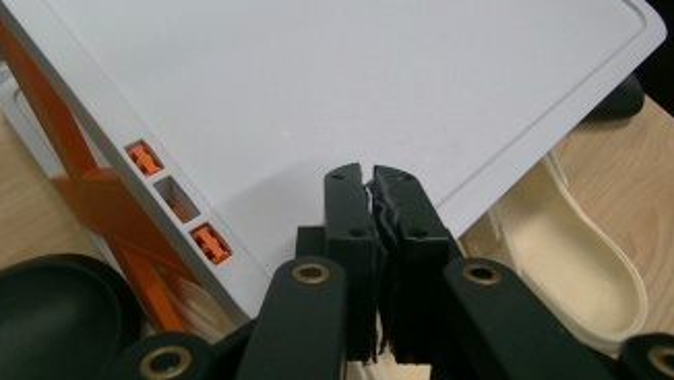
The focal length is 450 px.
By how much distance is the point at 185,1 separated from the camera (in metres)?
0.14

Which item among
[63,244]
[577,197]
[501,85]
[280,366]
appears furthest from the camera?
[577,197]

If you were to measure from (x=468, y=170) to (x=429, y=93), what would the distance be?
31 millimetres

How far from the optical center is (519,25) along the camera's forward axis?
18.6cm

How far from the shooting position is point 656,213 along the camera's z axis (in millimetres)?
410

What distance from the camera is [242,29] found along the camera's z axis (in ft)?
0.46

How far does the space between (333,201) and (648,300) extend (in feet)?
1.21

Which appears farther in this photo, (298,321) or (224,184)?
(224,184)

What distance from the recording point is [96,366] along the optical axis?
0.665ft

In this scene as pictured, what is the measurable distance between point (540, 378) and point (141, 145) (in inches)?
3.70

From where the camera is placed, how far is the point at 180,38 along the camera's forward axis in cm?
13.0

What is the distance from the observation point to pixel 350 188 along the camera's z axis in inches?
3.68

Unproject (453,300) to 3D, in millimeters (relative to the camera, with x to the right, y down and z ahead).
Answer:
(18, 17, 68)

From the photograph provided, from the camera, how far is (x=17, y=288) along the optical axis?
0.687ft

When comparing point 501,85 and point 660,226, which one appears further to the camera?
point 660,226

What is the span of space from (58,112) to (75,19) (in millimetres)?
43

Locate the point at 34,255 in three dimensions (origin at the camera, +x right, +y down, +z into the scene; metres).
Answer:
(-0.171, 0.037, 0.245)

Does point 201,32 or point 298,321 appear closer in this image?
point 298,321

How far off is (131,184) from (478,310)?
8.3 cm

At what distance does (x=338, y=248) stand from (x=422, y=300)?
19 mm

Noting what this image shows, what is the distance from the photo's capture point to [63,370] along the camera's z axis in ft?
0.65

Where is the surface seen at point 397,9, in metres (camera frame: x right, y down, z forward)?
(0.023, -0.067, 0.169)

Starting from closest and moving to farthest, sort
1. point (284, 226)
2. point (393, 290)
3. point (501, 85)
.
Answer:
1. point (393, 290)
2. point (284, 226)
3. point (501, 85)
